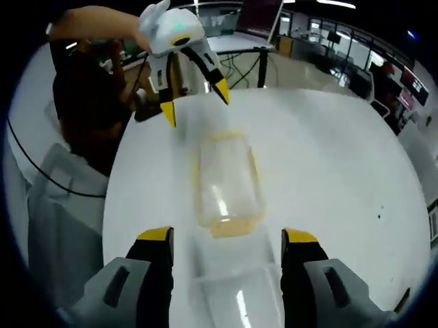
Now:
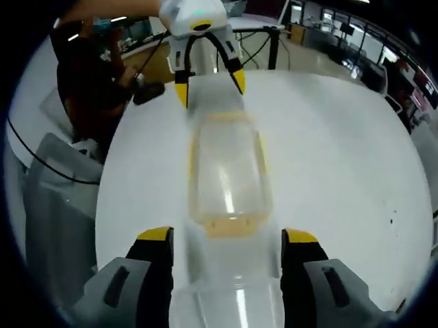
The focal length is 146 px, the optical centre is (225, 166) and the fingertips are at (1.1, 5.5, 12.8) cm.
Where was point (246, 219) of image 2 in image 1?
[245, 221]
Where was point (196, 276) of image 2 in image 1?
[202, 274]
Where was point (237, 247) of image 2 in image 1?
[238, 245]
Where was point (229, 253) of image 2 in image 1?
[232, 251]
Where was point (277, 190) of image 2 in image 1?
[269, 195]
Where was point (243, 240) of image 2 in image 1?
[243, 239]
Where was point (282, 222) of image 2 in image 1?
[278, 222]
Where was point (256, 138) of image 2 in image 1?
[249, 152]
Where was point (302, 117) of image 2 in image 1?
[290, 131]
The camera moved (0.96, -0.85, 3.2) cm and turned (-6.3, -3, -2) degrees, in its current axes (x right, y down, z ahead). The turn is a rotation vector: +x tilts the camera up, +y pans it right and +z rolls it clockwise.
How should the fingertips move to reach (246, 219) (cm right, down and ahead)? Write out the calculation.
Same point in image 1: (245, 221)
Lens distortion: small
With the camera's turn undone = (245, 221) rotated by (6.3, 3, 2) degrees = (250, 204)
Shift in y = 204 - 219 = -15 px
Pixels from centre = 204 - 166 = 38 px
Depth = (focal length × move down - pixels from centre × move ahead) / shift = (146 × (-0.85) - 38 × 3.2) / (-15) = (-124.1 - 121.6) / (-15) = -245.7 / (-15) = 16.4 cm
Right of the camera ≈ 2.5 cm
Down from the camera ≈ 6.4 cm
From the fingertips = (right, down, depth) - fingertips = (2.5, 6.4, 16.4) - (1.1, 5.5, 12.8) = (1.4, 0.9, 3.6) cm
Would the fingertips close on that exact spot? no
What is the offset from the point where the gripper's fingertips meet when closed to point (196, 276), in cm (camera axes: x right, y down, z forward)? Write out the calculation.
Same point in image 1: (202, 274)
Lens distortion: too large to triangulate
Depth ≈ 14.2 cm
Right of the camera ≈ -3.7 cm
Down from the camera ≈ 13.9 cm
From the fingertips = (right, down, depth) - fingertips = (-3.7, 13.9, 14.2) - (1.1, 5.5, 12.8) = (-4.8, 8.4, 1.4) cm
Would the fingertips close on that exact spot? no
